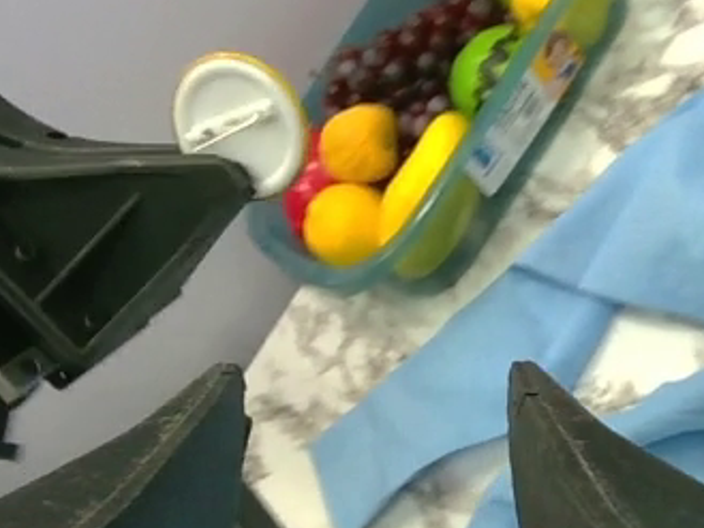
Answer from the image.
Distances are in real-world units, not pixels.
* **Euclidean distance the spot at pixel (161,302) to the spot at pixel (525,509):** 17.0 cm
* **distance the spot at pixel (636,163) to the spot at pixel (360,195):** 21.1 cm
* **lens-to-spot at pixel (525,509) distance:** 12.4 cm
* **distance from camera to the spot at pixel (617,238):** 49.0 cm
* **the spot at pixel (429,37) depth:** 65.2 cm
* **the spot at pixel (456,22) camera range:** 65.1 cm
